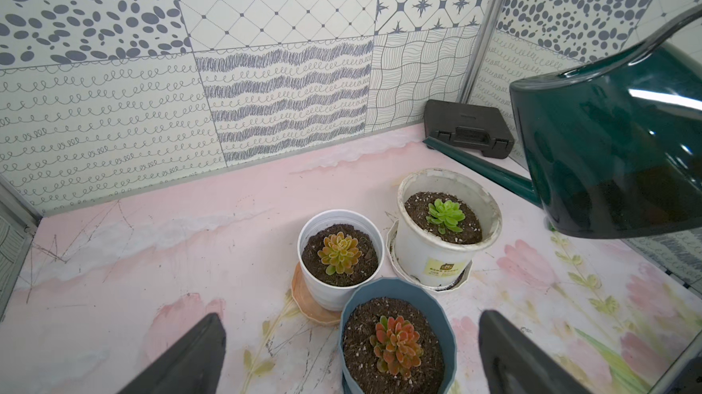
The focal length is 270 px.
Input: Which way is the dark teal watering can from the hand, and how far along each of the hand's axes?
a. right 228 mm; up 22 mm; forward 151 mm b. left 228 mm; down 22 mm; forward 151 mm c. left 228 mm; up 22 mm; forward 151 mm d. right 228 mm; down 22 mm; forward 151 mm
Output: a
Input: How far the fingers are from the large white pot at [434, 259]?
a. 362 mm b. 1110 mm c. 526 mm d. 764 mm
Output: a
Input: For alignment with the green succulent at [445, 215], is a left correction of the hand required?
a. No b. Yes
Output: a
Input: Looking down the gripper's axis, how far ahead of the tips is the green succulent at [445, 215]?
a. 308 mm b. 563 mm
Output: a
